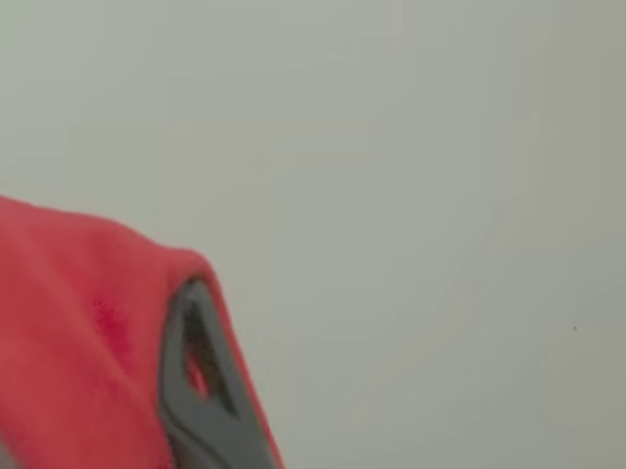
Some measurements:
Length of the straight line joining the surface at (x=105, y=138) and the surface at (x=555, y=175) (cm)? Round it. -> It's about 29 cm.
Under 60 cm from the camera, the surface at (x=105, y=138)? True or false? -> true
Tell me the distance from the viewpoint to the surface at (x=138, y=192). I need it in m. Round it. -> Approximately 0.42 m.
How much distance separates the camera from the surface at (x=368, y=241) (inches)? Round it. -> The surface at (x=368, y=241) sits about 19 in away.
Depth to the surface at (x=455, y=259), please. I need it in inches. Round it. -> I'd estimate 20 in.
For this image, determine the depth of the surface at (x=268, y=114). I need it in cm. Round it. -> I'd say 45 cm.
